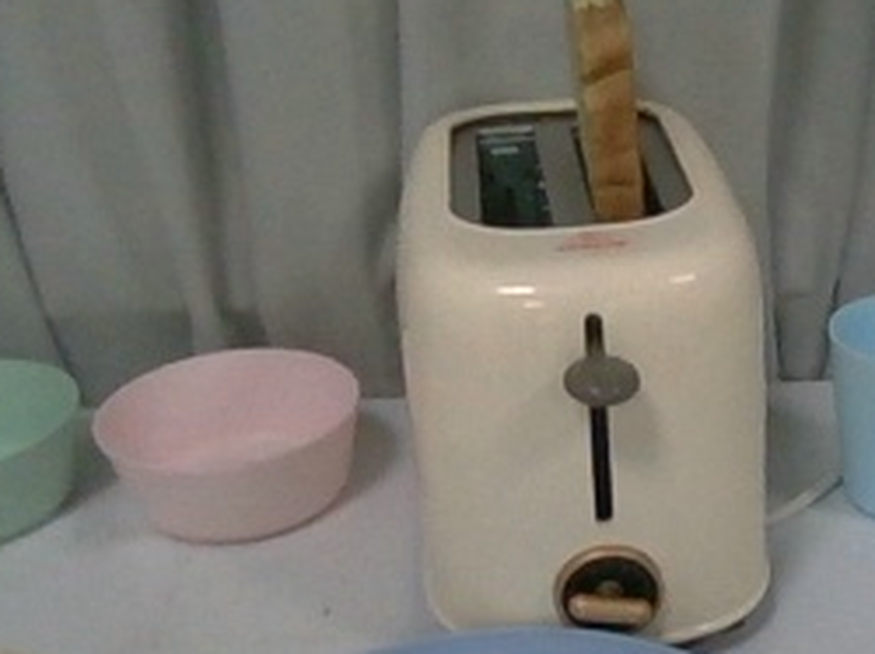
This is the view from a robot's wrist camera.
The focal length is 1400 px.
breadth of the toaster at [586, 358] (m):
0.13
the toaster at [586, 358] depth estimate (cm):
46
